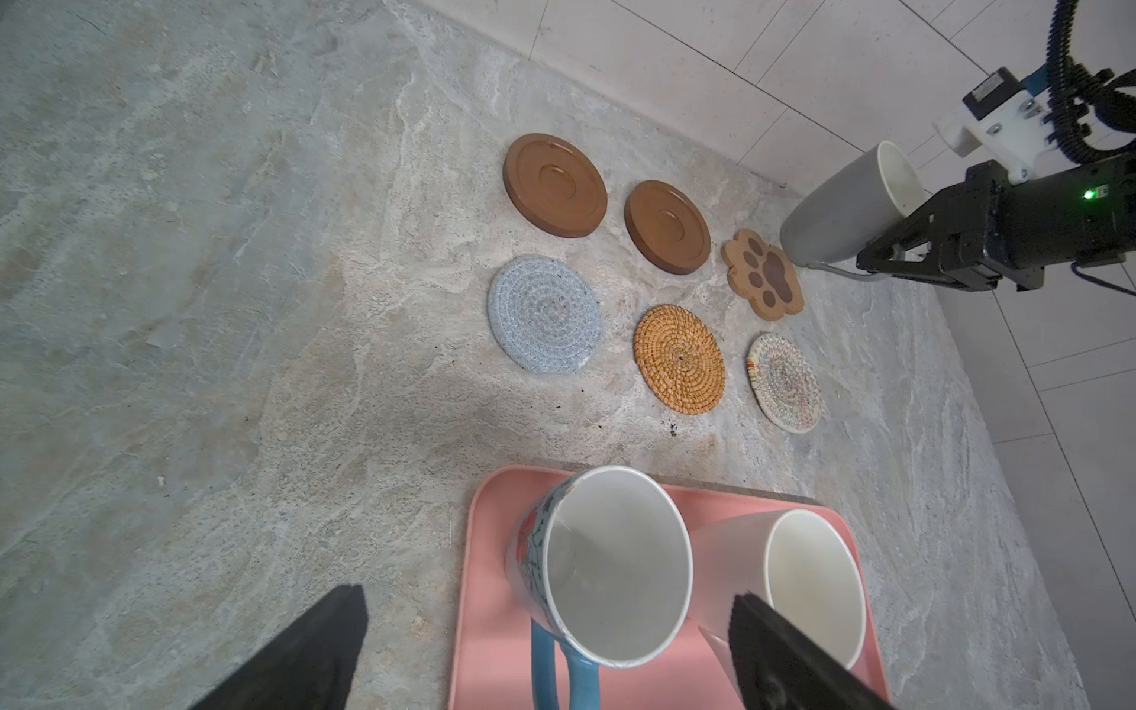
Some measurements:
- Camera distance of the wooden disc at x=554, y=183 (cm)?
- 39.9 cm from the camera.
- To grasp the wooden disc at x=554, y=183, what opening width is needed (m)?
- Close to 0.111 m.
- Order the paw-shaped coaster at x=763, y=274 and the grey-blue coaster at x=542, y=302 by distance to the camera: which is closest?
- Should be the grey-blue coaster.
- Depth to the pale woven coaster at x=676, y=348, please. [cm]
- It's about 39.5 cm away.
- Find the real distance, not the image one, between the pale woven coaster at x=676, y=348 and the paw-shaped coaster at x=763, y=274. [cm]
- roughly 19.2 cm
